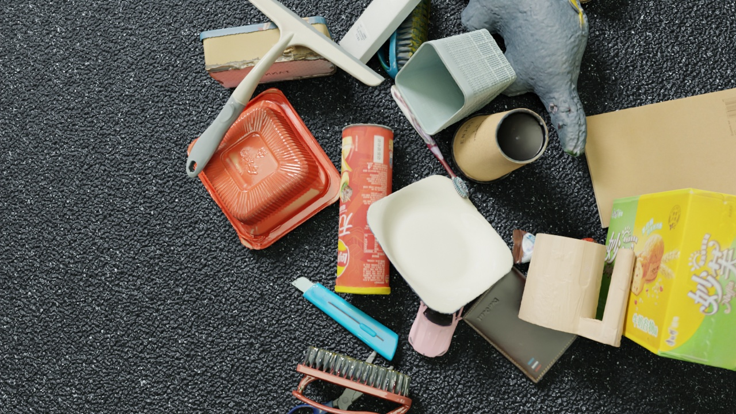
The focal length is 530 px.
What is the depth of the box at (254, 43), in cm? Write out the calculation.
Opposite edges: (204, 54), (329, 37)
Physical span parallel to the image plane ≈ 17.0 cm
Apparent span = √((329 − 204)² + (54 − 37)²) = 126 px
Distance from the camera = focal length × physical span / apparent span = 530 × 17.0 / 126 = 71.5 cm
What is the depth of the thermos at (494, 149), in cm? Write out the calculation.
Opposite edges: (451, 143), (547, 143)
Physical span parallel to the image plane ≈ 11.7 cm
Apparent span = 547 − 451 = 96 px
Distance from the camera = focal length × physical span / apparent span = 530 × 11.7 / 96 = 64.6 cm
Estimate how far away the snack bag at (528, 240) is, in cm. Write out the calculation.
Opposite edges: (512, 239), (595, 241)
Physical span parallel to the image plane ≈ 10.5 cm
Apparent span = √((595 − 512)² + (241 − 239)²) = 83 px
Distance from the camera = focal length × physical span / apparent span = 530 × 10.5 / 83 = 67.0 cm
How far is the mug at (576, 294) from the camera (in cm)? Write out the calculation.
Opposite edges: (525, 278), (628, 300)
Physical span parallel to the image plane ≈ 11.9 cm
Apparent span = √((628 − 525)² + (300 − 278)²) = 105 px
Distance from the camera = focal length × physical span / apparent span = 530 × 11.9 / 105 = 60.1 cm
